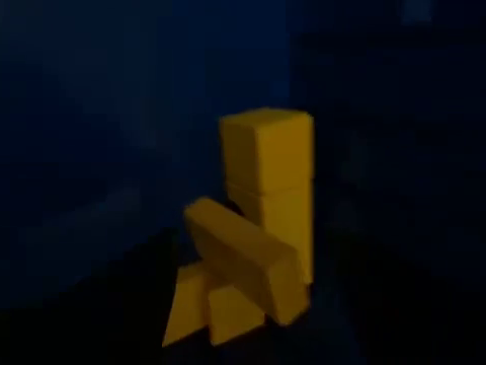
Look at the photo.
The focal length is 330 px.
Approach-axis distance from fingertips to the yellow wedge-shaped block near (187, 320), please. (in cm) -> 1.7 cm ahead.
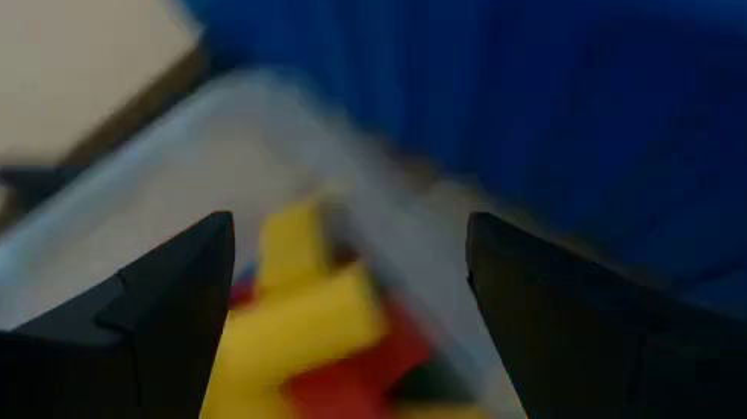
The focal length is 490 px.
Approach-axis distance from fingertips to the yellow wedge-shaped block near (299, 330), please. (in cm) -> 5.4 cm ahead.
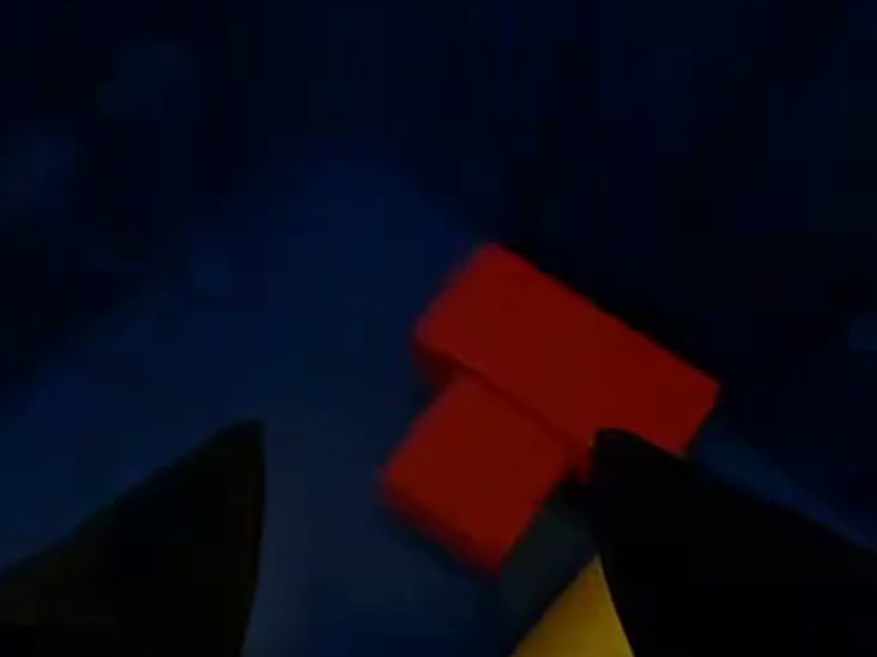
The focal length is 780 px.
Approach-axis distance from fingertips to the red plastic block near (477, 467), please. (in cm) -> 4.5 cm ahead.
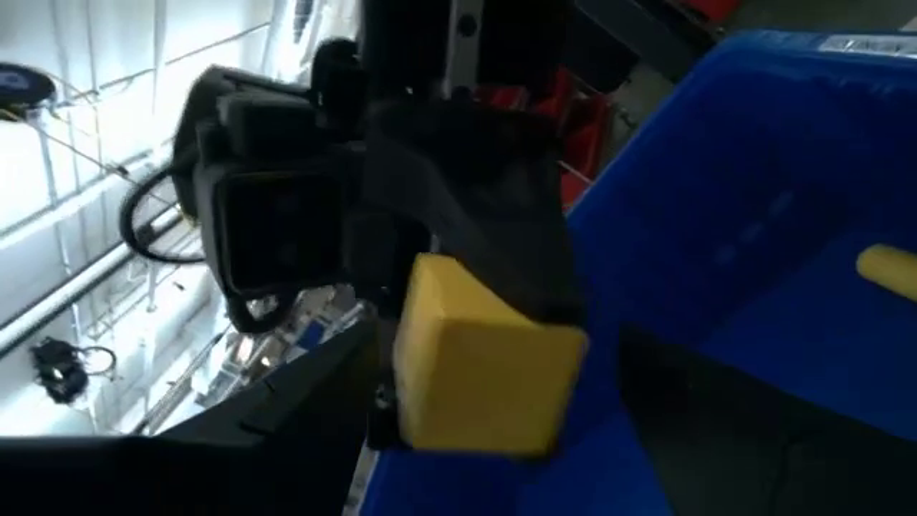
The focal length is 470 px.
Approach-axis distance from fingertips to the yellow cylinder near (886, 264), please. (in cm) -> 21.0 cm ahead.
